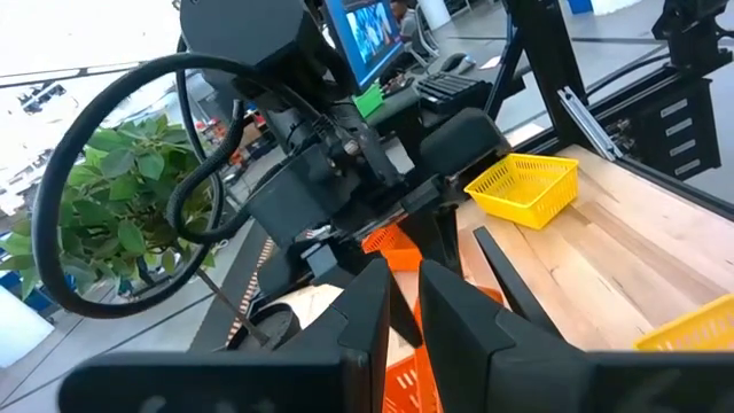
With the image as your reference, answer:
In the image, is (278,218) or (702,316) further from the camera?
(702,316)

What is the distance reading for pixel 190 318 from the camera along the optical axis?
9.822 ft

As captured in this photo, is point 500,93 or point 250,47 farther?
point 500,93

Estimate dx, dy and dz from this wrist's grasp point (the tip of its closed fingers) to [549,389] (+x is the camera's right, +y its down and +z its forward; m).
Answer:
(0.011, 0.002, -0.067)

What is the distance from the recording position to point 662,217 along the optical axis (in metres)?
0.45

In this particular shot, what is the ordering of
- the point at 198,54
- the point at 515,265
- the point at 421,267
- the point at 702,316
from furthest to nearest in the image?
the point at 515,265 > the point at 702,316 > the point at 198,54 > the point at 421,267

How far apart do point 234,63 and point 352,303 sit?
5.58 inches

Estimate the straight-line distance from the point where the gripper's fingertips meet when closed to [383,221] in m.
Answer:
0.12

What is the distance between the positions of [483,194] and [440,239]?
409 millimetres

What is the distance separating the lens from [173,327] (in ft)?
9.91

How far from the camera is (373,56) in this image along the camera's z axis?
1.03 m

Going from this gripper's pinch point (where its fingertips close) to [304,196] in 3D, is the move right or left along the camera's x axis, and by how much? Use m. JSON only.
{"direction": "left", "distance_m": 0.043}

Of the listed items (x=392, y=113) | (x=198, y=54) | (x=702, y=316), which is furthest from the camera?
(x=392, y=113)

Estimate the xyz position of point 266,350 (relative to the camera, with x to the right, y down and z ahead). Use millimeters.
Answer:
(-142, 192, 506)

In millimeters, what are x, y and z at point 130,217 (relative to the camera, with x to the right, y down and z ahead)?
(-254, 8, 390)

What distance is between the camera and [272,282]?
0.827 feet

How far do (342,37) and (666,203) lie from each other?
0.68m

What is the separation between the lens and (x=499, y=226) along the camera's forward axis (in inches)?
23.64

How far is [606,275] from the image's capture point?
1.393 ft

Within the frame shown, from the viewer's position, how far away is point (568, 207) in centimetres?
55.2

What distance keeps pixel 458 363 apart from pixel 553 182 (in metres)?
0.58

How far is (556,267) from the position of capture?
1.549 ft

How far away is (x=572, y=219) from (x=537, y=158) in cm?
12.4

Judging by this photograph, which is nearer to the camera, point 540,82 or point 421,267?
point 421,267

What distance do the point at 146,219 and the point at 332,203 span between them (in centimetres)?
30.9

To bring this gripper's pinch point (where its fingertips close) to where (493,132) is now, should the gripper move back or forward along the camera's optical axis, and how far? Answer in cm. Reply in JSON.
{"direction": "forward", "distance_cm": 8.2}

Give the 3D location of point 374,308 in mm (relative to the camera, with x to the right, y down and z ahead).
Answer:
(1, 20, 74)
